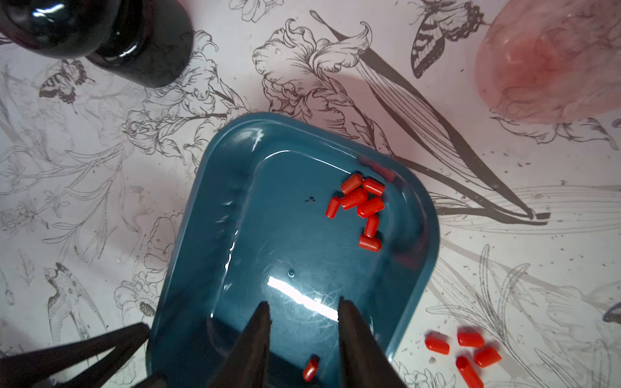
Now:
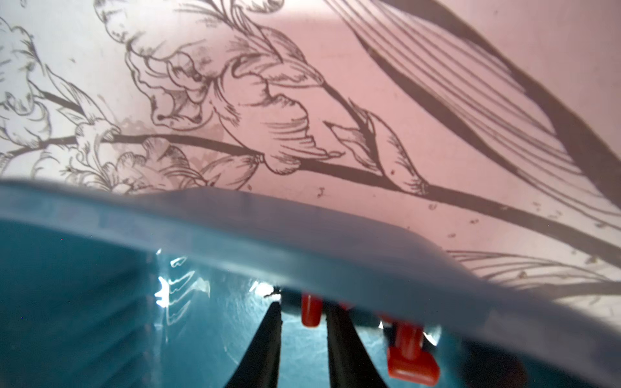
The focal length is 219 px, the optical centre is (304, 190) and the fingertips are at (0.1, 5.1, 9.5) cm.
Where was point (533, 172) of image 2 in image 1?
[440, 154]
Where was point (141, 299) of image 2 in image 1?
[244, 190]
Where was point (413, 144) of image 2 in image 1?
[390, 136]
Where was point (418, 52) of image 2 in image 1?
[396, 98]
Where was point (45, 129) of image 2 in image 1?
[211, 108]
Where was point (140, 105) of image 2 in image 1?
[264, 104]
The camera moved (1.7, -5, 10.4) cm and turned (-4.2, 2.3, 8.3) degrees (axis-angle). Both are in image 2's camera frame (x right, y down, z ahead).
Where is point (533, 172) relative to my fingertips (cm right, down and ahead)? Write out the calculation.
Match in image 1: (440, 154)
Lens distortion: small
Without the rotation = (440, 154) rotated by (4.2, -2.3, -8.3) degrees = (423, 120)
Shift in x = 423 - 533 = -110 px
Pixels from centre = 423 - 304 = 119 px
Depth = (focal length * move right - pixels from centre * move ahead) / shift = (219 * 1.7 - 119 * 10.4) / (-110) = (372.3 - 1237.6) / (-110) = -865.3 / (-110) = 7.9 cm
Right of the camera = (x - centre x) * depth / focal length = (533 - 304) * 7.9 / 219 = 8.3 cm
Down from the camera = (y - centre y) * depth / focal length = (172 - 190) * 7.9 / 219 = -0.6 cm
Offset = (right, down, depth) - fingertips = (8.3, -0.6, 7.9) - (0.1, 5.1, 9.5) = (8.2, -5.7, -1.6) cm
If I closed now, would that point be between the fingertips? no
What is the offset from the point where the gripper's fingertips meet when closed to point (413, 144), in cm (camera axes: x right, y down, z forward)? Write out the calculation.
Match in image 1: (390, 136)
Lens distortion: small
Without the rotation = (390, 136) rotated by (4.2, -2.3, -8.3) degrees = (372, 108)
Shift in x = 372 - 413 = -41 px
Pixels from centre = 372 - 304 = 68 px
Depth = (focal length * move right - pixels from centre * move ahead) / shift = (219 * 1.7 - 68 * 10.4) / (-41) = (372.3 - 707.2) / (-41) = -334.9 / (-41) = 8.2 cm
Right of the camera = (x - centre x) * depth / focal length = (413 - 304) * 8.2 / 219 = 4.1 cm
Down from the camera = (y - centre y) * depth / focal length = (144 - 190) * 8.2 / 219 = -1.7 cm
Offset = (right, down, depth) - fingertips = (4.1, -1.7, 8.2) - (0.1, 5.1, 9.5) = (4.0, -6.8, -1.3) cm
If I closed now, would that point be between the fingertips? no
